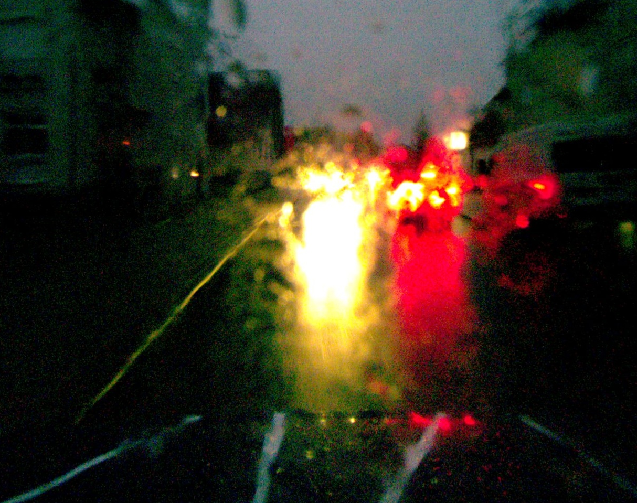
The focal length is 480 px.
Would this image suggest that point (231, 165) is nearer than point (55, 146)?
No

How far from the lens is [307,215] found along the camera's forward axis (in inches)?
668

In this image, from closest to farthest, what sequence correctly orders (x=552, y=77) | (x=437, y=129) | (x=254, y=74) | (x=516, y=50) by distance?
(x=552, y=77) → (x=516, y=50) → (x=254, y=74) → (x=437, y=129)

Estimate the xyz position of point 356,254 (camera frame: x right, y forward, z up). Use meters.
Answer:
(0.72, 9.58, -0.05)

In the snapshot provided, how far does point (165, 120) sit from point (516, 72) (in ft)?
60.1

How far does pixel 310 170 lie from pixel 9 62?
33.1m

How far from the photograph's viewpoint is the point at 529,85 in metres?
23.4

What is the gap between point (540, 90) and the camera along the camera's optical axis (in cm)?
2190

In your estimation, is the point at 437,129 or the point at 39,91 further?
the point at 437,129

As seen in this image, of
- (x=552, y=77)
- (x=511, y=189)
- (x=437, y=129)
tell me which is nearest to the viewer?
(x=511, y=189)

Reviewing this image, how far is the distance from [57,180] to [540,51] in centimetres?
2116

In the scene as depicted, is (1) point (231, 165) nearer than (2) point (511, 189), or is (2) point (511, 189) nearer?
(2) point (511, 189)

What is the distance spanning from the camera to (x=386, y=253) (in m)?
9.67

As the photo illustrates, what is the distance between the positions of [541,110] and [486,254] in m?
15.4

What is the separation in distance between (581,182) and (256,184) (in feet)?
79.6

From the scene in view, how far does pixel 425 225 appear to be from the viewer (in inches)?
573

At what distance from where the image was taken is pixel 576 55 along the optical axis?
60.8 ft

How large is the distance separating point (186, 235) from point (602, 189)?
31.3 feet

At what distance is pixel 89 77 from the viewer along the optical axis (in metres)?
15.8

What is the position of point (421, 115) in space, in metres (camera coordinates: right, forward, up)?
(8.86, 40.89, 11.75)

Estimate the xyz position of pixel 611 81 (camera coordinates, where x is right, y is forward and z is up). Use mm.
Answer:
(9714, 16013, 5671)

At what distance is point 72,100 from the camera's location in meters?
15.3

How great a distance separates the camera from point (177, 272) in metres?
7.85
